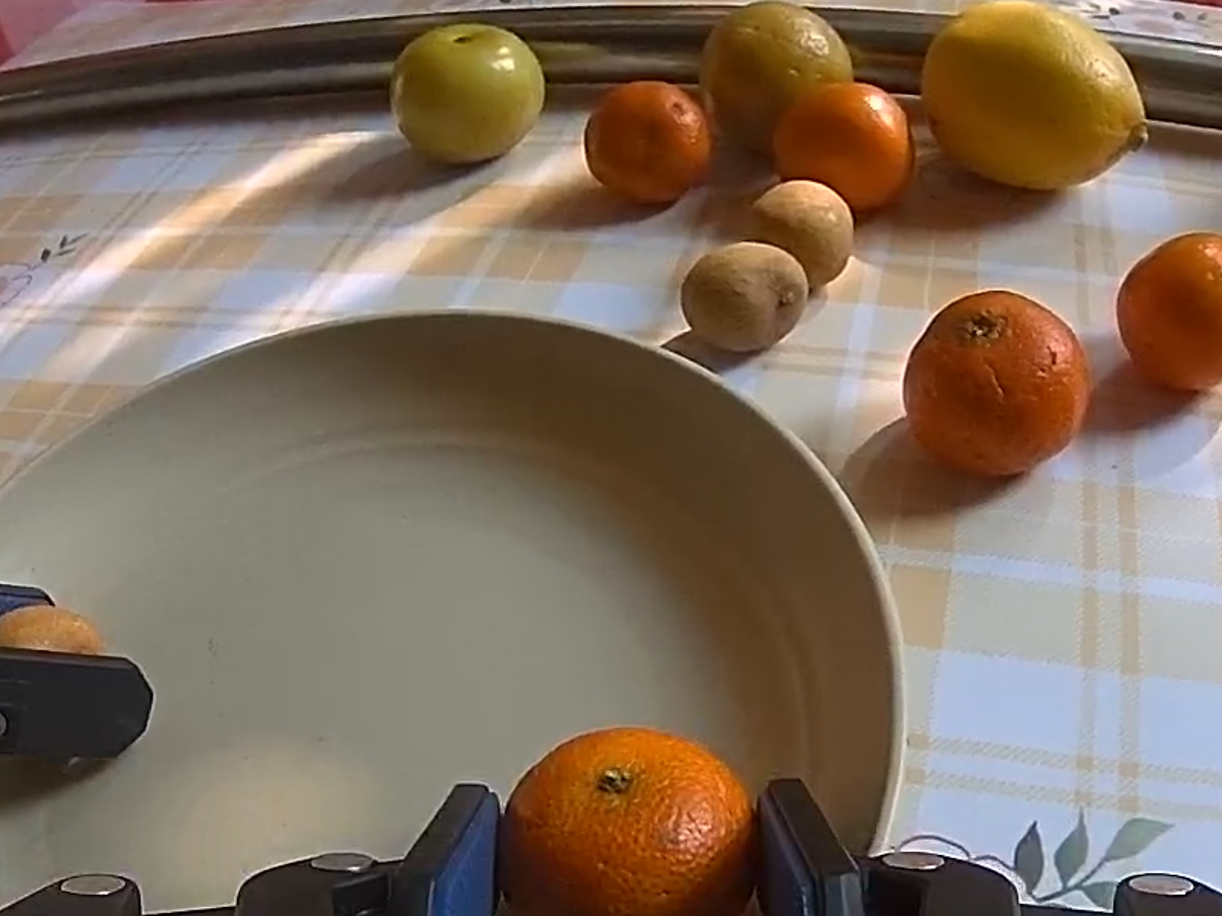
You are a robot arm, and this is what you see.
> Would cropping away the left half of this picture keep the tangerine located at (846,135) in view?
yes
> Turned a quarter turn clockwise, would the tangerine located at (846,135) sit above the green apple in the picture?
no
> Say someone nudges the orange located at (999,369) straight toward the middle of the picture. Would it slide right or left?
left
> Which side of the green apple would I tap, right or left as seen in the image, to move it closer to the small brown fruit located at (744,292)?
left
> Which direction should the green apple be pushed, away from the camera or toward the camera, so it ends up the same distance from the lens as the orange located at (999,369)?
toward the camera
